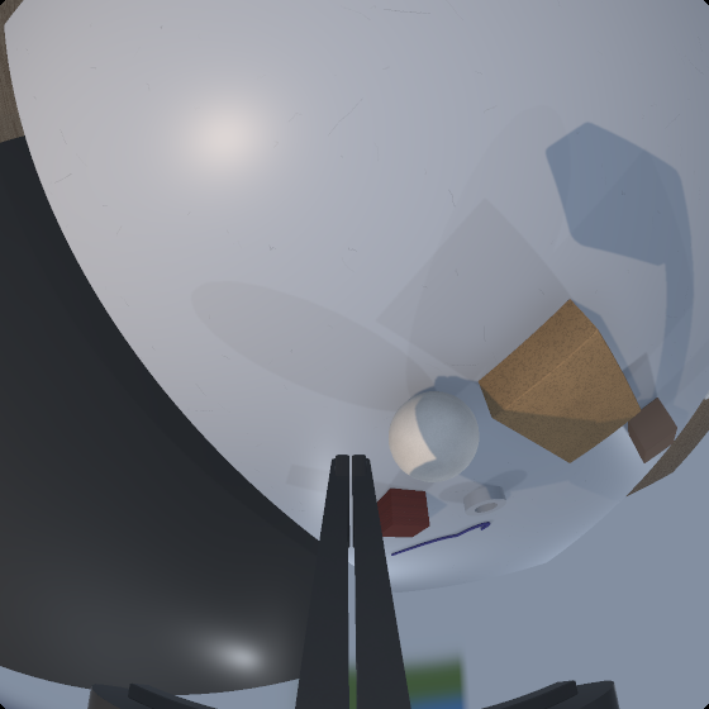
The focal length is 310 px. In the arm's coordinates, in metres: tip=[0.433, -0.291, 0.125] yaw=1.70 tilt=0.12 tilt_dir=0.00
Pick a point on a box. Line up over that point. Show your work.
Box: at (561, 386)
Spot straight below the gripper: (352, 333)
Offset right in the picture ≈ 0.140 m
Offset up in the picture ≈ -0.013 m
Picture right, in the arm's axes = (cos(yaw), sin(yaw)) = (cos(1.70), sin(1.70)) = (-0.129, 0.992)
Picture up, in the arm's axes = (-sin(yaw), cos(yaw)) = (-0.992, -0.129)
Move = offset right × picture right + offset up × picture up = 0.140 × (-0.129, 0.992) + (-0.013) × (-0.992, -0.129) = (-0.005, 0.141) m
New position = tip + move = (0.433, -0.291) + (-0.005, 0.141) = (0.428, -0.150) m
Length of the move = √((-0.005)² + 0.141²) = 0.141 m
Lined up already (within 0.02 m)? 0.141 ≥ 0.02, so no
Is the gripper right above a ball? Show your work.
Ball: at (433, 436)
Spot straight below the gripper: (352, 333)
Offset right in the picture ≈ 0.050 m
Offset up in the picture ≈ -0.040 m
Picture right, in the arm's axes = (cos(yaw), sin(yaw)) = (cos(1.70), sin(1.70)) = (-0.129, 0.992)
Picture up, in the arm's axes = (-sin(yaw), cos(yaw)) = (-0.992, -0.129)
Move = offset right × picture right + offset up × picture up = 0.050 × (-0.129, 0.992) + (-0.040) × (-0.992, -0.129) = (0.033, 0.055) m
New position = tip + move = (0.433, -0.291) + (0.033, 0.055) = (0.466, -0.236) m
Length of the move = √(0.033² + 0.055²) = 0.064 m
Lined up (within 0.02 m)? 0.064 ≥ 0.02, so no
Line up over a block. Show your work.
Block: at (403, 513)
Spot straight below the gripper: (352, 333)
Offset right in the picture ≈ 0.057 m
Offset up in the picture ≈ -0.222 m
Picture right, in the arm's axes = (cos(yaw), sin(yaw)) = (cos(1.70), sin(1.70)) = (-0.129, 0.992)
Picture up, in the arm's axes = (-sin(yaw), cos(yaw)) = (-0.992, -0.129)
Move = offset right × picture right + offset up × picture up = 0.057 × (-0.129, 0.992) + (-0.222) × (-0.992, -0.129) = (0.213, 0.085) m
New position = tip + move = (0.433, -0.291) + (0.213, 0.085) = (0.646, -0.206) m
Length of the move = √(0.213² + 0.085²) = 0.229 m
Lined up already (within 0.02 m)? 0.229 ≥ 0.02, so no
